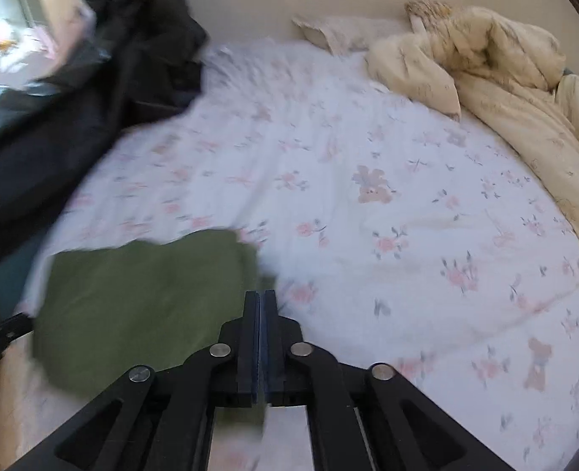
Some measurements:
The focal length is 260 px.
Q1. I'd like the distance from the camera to the spot at pixel (x=377, y=114). Measure in inches. A rough figure will do. Say it as you would aloud.
A1. Seventeen inches.

Q2. Find the distance between the spot at pixel (x=377, y=114) and the spot at pixel (x=150, y=200). Measure in inches. A rough figure will do. Say it as you would aloud.
A2. Seventeen inches.

Q3. Relative to the spot at pixel (x=368, y=175), how far back does the spot at pixel (x=312, y=118) sit (inches)? A rough figure will do. Say it as you would aloud.
A3. Four inches.

